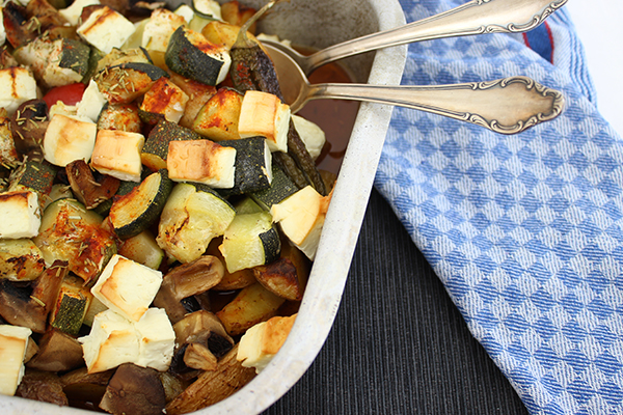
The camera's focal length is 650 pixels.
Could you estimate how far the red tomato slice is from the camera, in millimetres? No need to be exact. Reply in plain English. 354 millimetres from the camera.
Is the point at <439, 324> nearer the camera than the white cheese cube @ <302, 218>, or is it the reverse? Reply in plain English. The white cheese cube @ <302, 218>, I think.
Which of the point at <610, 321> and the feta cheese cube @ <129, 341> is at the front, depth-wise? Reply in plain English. Going with the feta cheese cube @ <129, 341>.
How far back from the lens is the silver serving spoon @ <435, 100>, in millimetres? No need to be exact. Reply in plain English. It's about 318 millimetres away.
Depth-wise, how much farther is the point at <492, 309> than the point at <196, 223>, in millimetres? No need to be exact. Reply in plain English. The point at <492, 309> is 52 millimetres farther back.
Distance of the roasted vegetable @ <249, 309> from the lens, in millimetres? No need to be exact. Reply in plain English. The roasted vegetable @ <249, 309> sits about 315 millimetres away.
